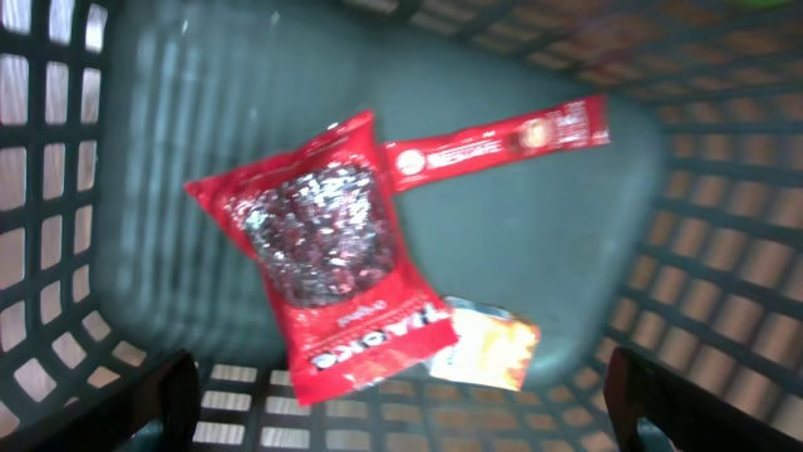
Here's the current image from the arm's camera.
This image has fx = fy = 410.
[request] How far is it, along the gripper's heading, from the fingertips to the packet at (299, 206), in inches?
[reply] The packet at (299, 206): 5.4 inches.
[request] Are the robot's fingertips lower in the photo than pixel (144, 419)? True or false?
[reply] False.
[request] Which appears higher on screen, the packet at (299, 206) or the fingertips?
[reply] In the frame, the packet at (299, 206) appears higher than the fingertips.
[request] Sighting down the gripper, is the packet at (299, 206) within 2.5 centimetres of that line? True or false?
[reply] false
